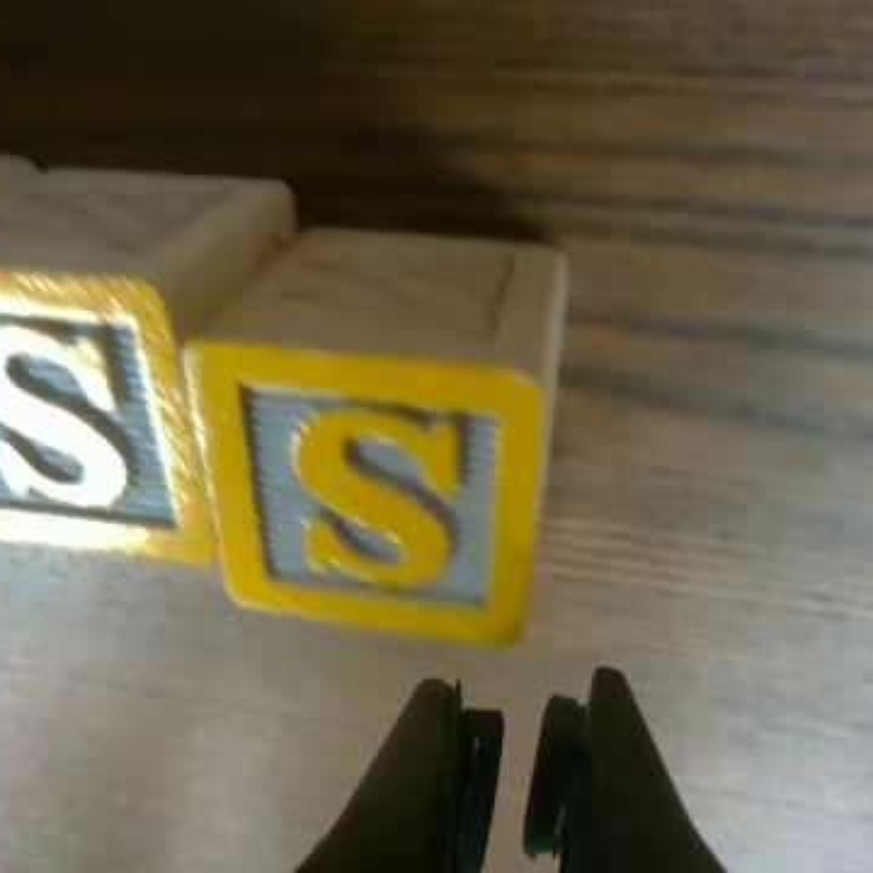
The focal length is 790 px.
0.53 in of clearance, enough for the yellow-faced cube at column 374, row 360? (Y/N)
N.
